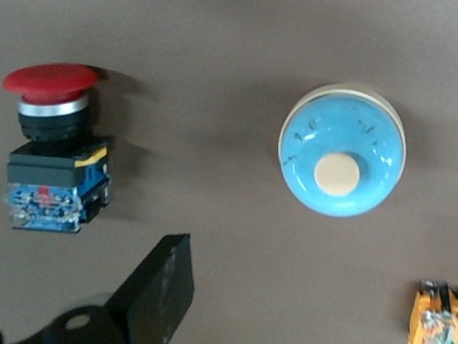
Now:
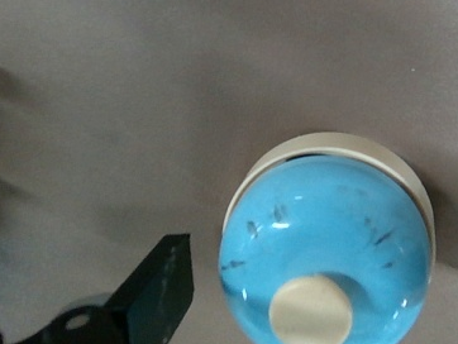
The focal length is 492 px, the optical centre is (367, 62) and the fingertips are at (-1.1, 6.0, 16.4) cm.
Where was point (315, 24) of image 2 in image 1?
[315, 21]
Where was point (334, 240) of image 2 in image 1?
[343, 133]
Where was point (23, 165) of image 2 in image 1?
[150, 134]
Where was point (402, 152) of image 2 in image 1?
[378, 89]
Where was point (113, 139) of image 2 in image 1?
[205, 108]
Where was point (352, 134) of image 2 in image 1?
[348, 83]
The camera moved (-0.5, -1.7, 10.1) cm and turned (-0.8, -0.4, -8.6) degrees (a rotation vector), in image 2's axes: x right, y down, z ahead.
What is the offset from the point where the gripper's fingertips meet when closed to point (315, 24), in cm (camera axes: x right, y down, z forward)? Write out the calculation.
In image 1: (315, 21)
Lens distortion: small, but the point shifts too little to triangulate reliably
Estimated depth ≈ 14.5 cm
Right of the camera = (x - centre x) · depth / focal length = (315 - 367) · 14.5 / 492 = -1.5 cm
Down from the camera = (y - centre y) · depth / focal length = (24 - 62) · 14.5 / 492 = -1.1 cm
Offset = (right, down, depth) - fingertips = (-1.5, -1.1, 14.5) - (-1.1, 6.0, 16.4) = (-0.4, -7.1, -1.9) cm
If I closed now, would that point be between the fingertips? no
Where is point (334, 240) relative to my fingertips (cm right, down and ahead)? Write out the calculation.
In image 1: (343, 133)
Lens distortion: small
With the camera's turn undone = (343, 133) rotated by (0.8, 0.4, 8.6) degrees = (337, 122)
Parallax in y = 122 - 240 = -118 px
Pixels from centre = 122 - 62 = 60 px
Depth = (focal length · move down - pixels from centre · move ahead) / parallax = (492 · (-1.7) - 60 · 10.1) / (-118) = (-836.4 - 606) / (-118) = -1442.4 / (-118) = 12.2 cm
Right of the camera = (x - centre x) · depth / focal length = (334 - 367) · 12.2 / 492 = -0.8 cm
Down from the camera = (y - centre y) · depth / focal length = (240 - 62) · 12.2 / 492 = 4.4 cm
Offset = (right, down, depth) - fingertips = (-0.8, 4.4, 12.2) - (-1.1, 6.0, 16.4) = (0.3, -1.6, -4.2) cm
If I closed now, would that point be between the fingertips? no
